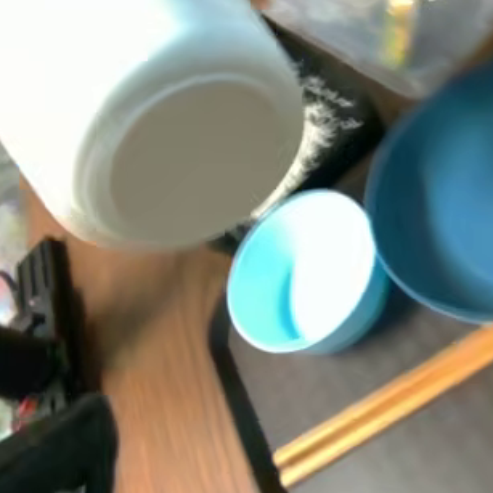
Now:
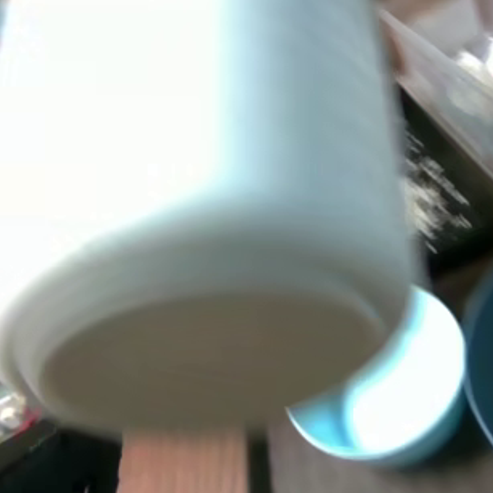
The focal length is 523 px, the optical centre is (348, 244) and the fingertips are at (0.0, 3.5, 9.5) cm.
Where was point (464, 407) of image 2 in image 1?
[385, 277]
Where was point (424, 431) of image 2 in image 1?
[358, 303]
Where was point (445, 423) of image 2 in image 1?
[374, 293]
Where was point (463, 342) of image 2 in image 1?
[368, 221]
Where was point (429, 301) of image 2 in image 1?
[331, 196]
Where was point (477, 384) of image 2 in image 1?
[389, 250]
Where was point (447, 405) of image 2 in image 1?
[369, 277]
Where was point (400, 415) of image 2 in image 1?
[333, 297]
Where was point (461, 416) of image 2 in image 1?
[385, 286]
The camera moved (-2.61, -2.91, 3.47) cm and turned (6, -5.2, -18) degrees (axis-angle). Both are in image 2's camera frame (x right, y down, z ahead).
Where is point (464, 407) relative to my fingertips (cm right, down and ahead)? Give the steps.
Same point in image 1: (385, 277)
Lens distortion: small
Corrected for the turn = (385, 277) rotated by (-6, 5.2, 18) degrees = (412, 350)
Parallax in y = 350 - 407 = -57 px
Pixels from centre = 350 - 244 = 106 px
Depth = (focal length * move down - pixels from centre * move ahead) / parallax = (523 * (-2.91) - 106 * 3.47) / (-57) = (-1521.93 - 367.82) / (-57) = -1889.75 / (-57) = 33.2 cm
Right of the camera = (x - centre x) * depth / focal length = (464 - 348) * 33.2 / 523 = 7.4 cm
Down from the camera = (y - centre y) * depth / focal length = (407 - 244) * 33.2 / 523 = 10.3 cm
From the fingertips = (right, down, depth) - fingertips = (7.4, 10.3, 33.2) - (0.0, 3.5, 9.5) = (7.4, 6.8, 23.7) cm
If I closed now, would that point be between the fingertips? no
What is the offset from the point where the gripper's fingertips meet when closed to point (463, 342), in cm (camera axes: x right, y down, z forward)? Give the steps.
Same point in image 1: (368, 221)
Lens distortion: small
Corrected for the turn = (368, 221) rotated by (-6, 5.2, 18) degrees = (413, 290)
Parallax in y = 290 - 342 = -52 px
Pixels from centre = 290 - 244 = 46 px
Depth = (focal length * move down - pixels from centre * move ahead) / parallax = (523 * (-2.91) - 46 * 3.47) / (-52) = (-1521.93 - 159.62) / (-52) = -1681.55 / (-52) = 32.3 cm
Right of the camera = (x - centre x) * depth / focal length = (463 - 348) * 32.3 / 523 = 7.1 cm
Down from the camera = (y - centre y) * depth / focal length = (342 - 244) * 32.3 / 523 = 6.1 cm
From the fingertips = (right, down, depth) - fingertips = (7.1, 6.1, 32.3) - (0.0, 3.5, 9.5) = (7.1, 2.6, 22.8) cm
If I closed now, would that point be between the fingertips? no
